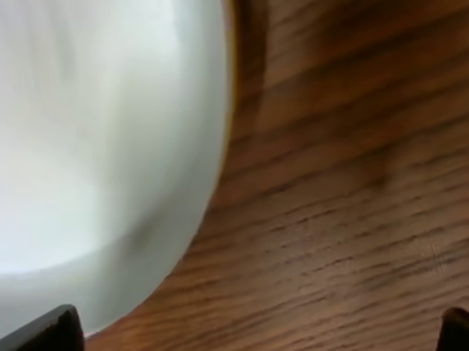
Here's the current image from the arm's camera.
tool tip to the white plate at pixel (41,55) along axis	3.6 cm
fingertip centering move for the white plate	left 5.5 cm, then up 5.6 cm
